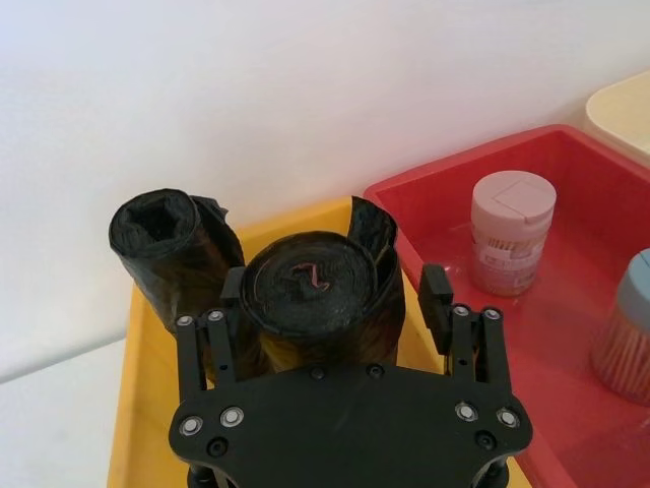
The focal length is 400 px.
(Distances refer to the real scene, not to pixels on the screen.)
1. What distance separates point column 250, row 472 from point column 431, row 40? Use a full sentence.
The vector from point column 250, row 472 to point column 431, row 40 has a length of 29.0 cm.
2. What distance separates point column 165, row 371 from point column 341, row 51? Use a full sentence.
The vector from point column 165, row 371 to point column 341, row 51 has a length of 24.7 cm.
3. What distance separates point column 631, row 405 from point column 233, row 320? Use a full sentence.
The vector from point column 631, row 405 to point column 233, row 320 has a length of 24.8 cm.
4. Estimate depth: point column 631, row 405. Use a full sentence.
Relative to the camera, point column 631, row 405 sits at a depth of 24.0 cm.
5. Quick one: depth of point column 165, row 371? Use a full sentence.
The camera is separated from point column 165, row 371 by 27.4 cm.
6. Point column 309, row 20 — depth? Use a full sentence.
Measured from the camera, point column 309, row 20 is 24.4 cm away.
